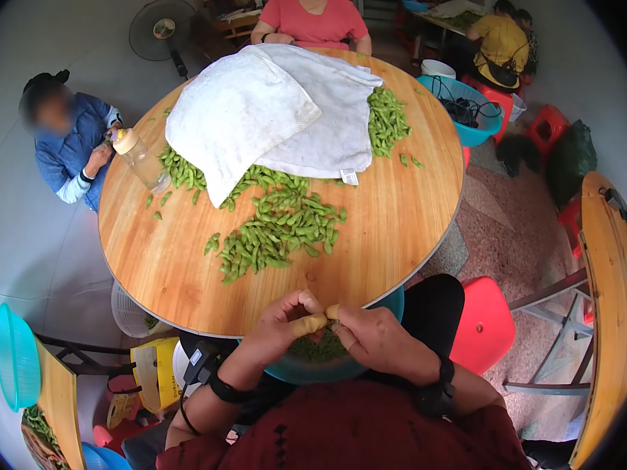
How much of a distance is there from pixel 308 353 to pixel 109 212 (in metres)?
0.705

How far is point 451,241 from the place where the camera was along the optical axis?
3.899ft

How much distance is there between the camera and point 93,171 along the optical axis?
1.949ft

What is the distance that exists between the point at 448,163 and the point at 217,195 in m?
0.537

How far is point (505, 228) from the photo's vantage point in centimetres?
120.7

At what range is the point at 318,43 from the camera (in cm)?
86.5

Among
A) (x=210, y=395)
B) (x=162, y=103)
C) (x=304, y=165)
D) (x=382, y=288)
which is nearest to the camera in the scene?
(x=210, y=395)

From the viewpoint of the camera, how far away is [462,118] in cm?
79.6

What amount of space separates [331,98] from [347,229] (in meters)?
0.271

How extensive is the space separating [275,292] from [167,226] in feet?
0.985

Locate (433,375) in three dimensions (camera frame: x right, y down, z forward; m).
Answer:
(0.156, 0.179, 0.242)

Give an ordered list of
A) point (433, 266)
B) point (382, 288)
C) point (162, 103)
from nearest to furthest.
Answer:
1. point (382, 288)
2. point (162, 103)
3. point (433, 266)

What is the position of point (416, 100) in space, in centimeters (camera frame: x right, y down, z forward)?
(32.9, -41.1, 61.6)

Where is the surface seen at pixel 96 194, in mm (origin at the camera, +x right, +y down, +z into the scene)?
(-926, -173, 709)

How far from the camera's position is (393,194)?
1.547 ft

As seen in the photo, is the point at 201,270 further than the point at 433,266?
No

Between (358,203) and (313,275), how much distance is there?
0.550 ft

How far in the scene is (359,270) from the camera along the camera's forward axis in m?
0.410

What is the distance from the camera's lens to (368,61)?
2.460 ft

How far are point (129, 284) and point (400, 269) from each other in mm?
567

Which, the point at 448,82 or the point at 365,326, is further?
the point at 448,82

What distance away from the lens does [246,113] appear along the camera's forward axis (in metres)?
0.401
